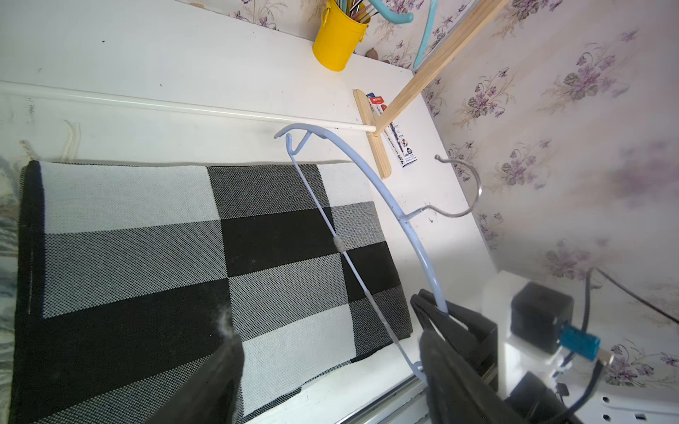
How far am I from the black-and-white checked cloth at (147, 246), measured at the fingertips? ~28.0cm
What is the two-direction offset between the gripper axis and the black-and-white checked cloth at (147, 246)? left: 21.6cm, then down: 7.1cm
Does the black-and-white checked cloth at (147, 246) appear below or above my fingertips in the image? above
